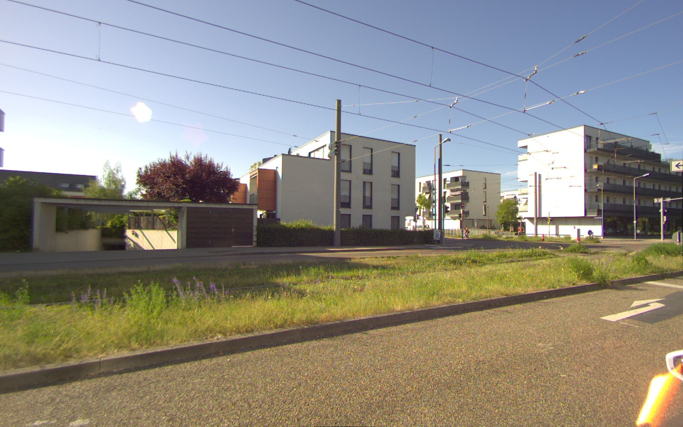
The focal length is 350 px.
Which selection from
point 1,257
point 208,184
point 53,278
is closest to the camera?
point 53,278

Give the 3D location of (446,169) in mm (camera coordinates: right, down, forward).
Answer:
(22809, -10070, 78316)

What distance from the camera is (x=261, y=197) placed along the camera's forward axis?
27.3 metres

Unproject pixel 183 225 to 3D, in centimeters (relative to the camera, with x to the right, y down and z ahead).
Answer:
(-919, 54, 2009)

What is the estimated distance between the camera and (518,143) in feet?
203

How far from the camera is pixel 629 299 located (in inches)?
264

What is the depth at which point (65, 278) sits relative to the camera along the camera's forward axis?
8689mm

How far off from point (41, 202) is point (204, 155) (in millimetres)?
12280

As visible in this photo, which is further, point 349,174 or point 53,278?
point 349,174

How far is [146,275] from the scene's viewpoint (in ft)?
30.5

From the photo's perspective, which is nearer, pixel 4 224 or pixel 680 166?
pixel 680 166

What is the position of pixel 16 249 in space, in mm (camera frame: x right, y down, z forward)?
(-14848, 1476, 15895)

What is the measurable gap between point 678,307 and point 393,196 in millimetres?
27017

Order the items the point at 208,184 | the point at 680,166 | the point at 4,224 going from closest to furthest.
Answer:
the point at 680,166
the point at 4,224
the point at 208,184

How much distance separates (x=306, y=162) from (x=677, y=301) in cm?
2401

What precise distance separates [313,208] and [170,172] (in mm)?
11313

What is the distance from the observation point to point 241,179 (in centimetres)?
3870

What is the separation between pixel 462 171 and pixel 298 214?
56810 mm

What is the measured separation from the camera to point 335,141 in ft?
80.7

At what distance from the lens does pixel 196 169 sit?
2788cm

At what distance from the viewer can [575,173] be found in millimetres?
53550

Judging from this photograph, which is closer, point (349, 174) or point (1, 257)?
point (1, 257)

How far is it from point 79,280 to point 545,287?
34.9 feet
